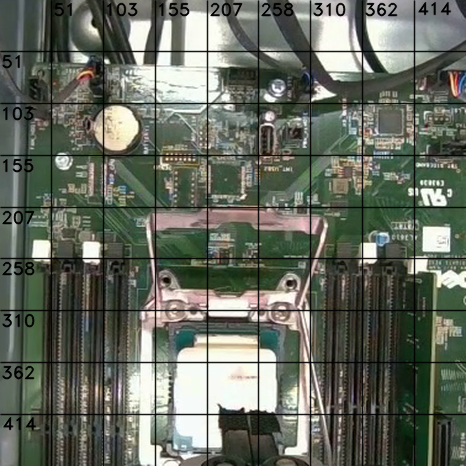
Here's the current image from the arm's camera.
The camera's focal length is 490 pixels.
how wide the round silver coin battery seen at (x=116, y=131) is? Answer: roughly 21 mm
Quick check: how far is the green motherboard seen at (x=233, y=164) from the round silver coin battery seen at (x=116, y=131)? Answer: roughly 54 mm
